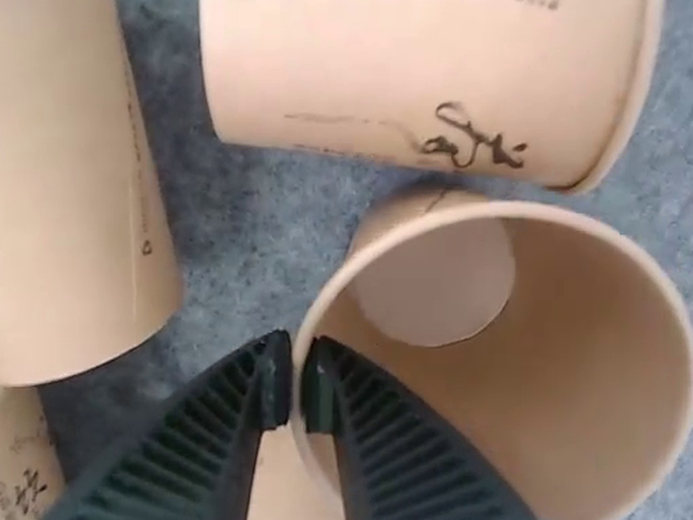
Looking at this photo, would you say the paper cup at (555,340) is nearer to the camera than the surface at (48,16)? Reply YES or NO.

NO.

camera to the surface at (151,463) distance pls
Give it in mm. Reply in plain English.

The depth is 91 mm.

Which of the surface at (464,245) and the surface at (48,446) is at the front, depth-wise? Reply in plain English.

That's the surface at (48,446).

dist the surface at (151,463) to the paper cup at (555,340)? Give it in mm. Reply in plain English.

The distance is about 114 mm.

